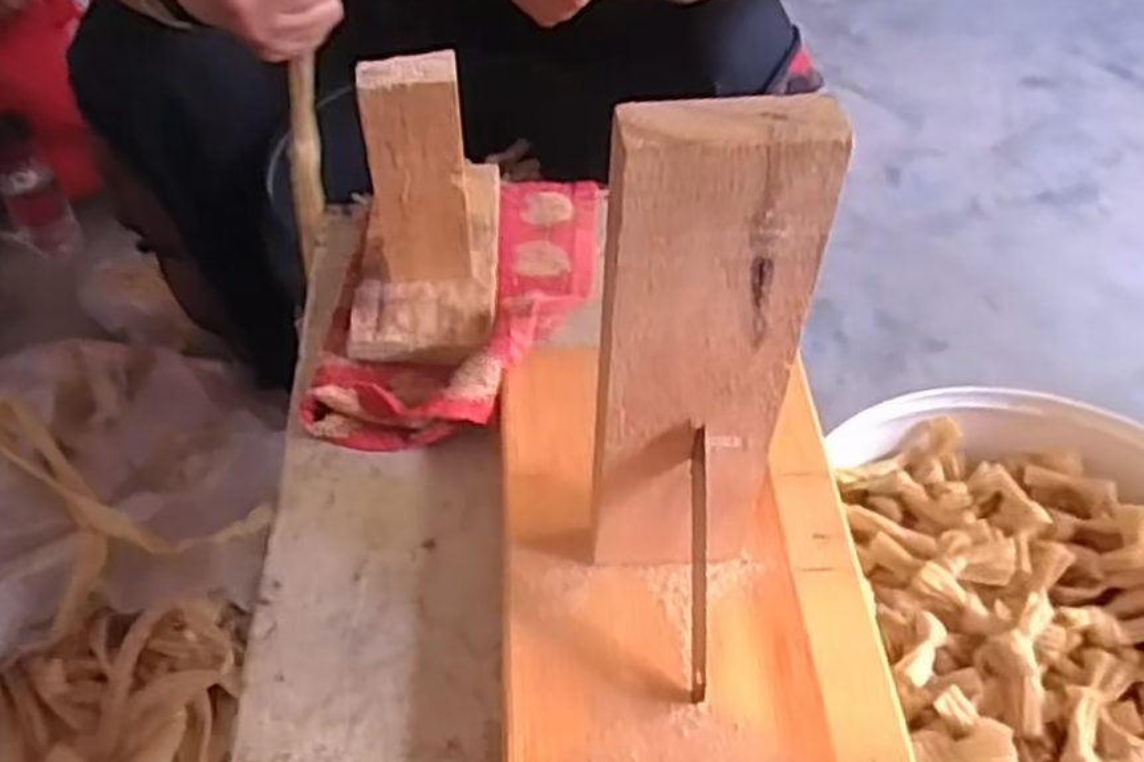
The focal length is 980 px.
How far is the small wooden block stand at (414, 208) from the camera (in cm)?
47.7
